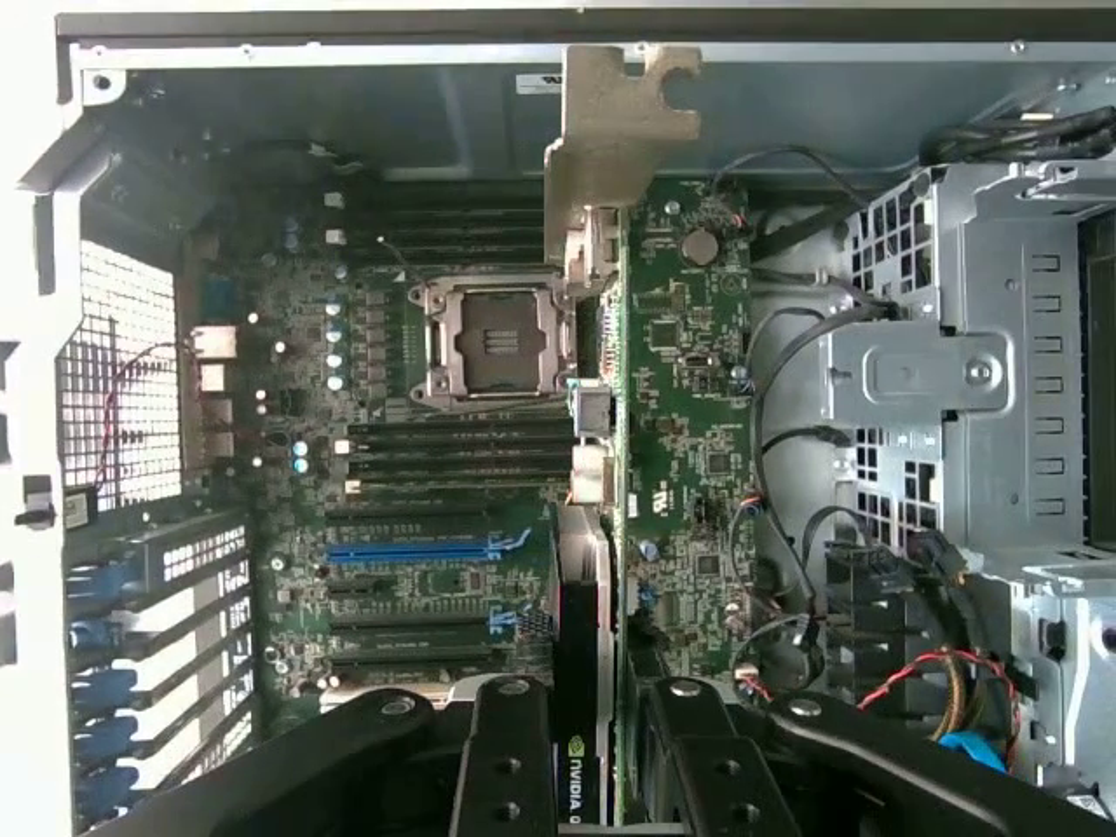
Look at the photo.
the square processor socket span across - 82mm
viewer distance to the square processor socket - 385mm
